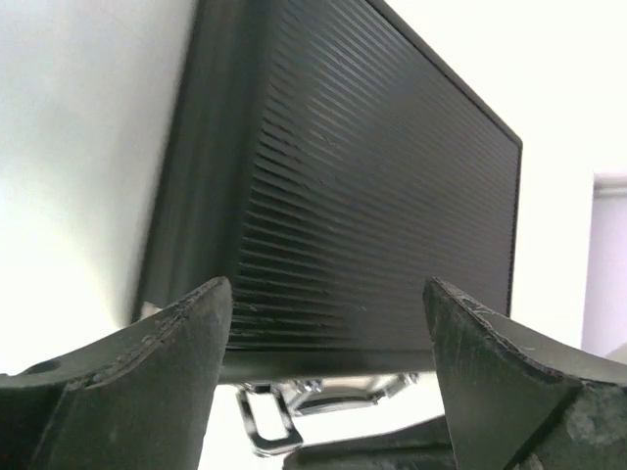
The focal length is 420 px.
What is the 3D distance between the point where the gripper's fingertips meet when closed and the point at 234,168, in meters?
0.058

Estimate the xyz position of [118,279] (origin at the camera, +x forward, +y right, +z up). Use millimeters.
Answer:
(193, -88, -20)

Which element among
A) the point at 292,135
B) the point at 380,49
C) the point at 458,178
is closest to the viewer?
the point at 292,135

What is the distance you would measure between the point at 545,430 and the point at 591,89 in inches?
28.05

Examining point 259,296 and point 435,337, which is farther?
point 259,296

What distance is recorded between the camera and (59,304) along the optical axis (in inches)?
6.96

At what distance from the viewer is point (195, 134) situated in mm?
176

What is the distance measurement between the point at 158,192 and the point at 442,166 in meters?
0.172

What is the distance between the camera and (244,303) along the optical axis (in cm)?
16.6

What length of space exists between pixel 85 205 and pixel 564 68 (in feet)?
2.128

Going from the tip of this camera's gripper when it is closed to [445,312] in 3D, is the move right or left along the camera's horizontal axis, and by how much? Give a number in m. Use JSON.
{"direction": "right", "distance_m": 0.035}

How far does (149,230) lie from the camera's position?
0.202 m

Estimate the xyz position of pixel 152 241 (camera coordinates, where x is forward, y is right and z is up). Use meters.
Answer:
(0.188, -0.071, -0.003)

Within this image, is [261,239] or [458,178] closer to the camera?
[261,239]

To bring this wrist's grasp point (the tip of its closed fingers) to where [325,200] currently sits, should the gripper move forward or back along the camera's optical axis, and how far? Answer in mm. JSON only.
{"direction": "forward", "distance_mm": 47}

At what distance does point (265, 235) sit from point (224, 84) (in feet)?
0.205

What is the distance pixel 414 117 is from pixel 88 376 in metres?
0.223

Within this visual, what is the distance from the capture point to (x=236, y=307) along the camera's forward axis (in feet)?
0.536

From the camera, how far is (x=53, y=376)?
0.221ft

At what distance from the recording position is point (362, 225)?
0.706ft

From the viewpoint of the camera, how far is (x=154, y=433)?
0.090 metres

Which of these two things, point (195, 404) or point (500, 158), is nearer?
point (195, 404)

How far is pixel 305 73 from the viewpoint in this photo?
18.8 cm

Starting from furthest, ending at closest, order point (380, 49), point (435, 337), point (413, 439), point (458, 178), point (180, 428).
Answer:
1. point (458, 178)
2. point (380, 49)
3. point (413, 439)
4. point (435, 337)
5. point (180, 428)

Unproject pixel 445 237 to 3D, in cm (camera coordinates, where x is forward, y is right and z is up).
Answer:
(27.3, 8.7, -0.2)

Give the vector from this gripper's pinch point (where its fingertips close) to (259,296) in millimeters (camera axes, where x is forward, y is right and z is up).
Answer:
(21, -26, -7)

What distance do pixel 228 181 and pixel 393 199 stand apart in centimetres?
10.4
